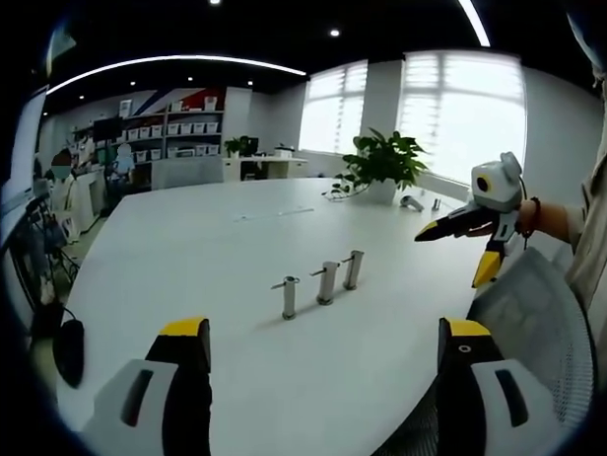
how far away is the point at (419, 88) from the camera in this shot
1979 mm
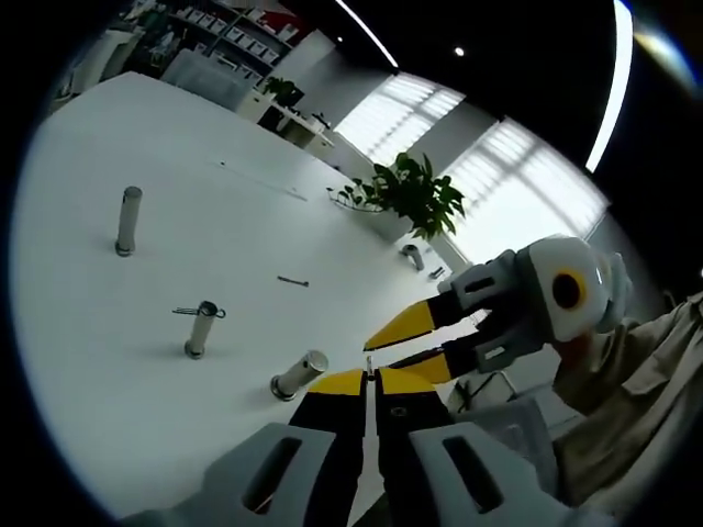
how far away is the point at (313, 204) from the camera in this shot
601 mm
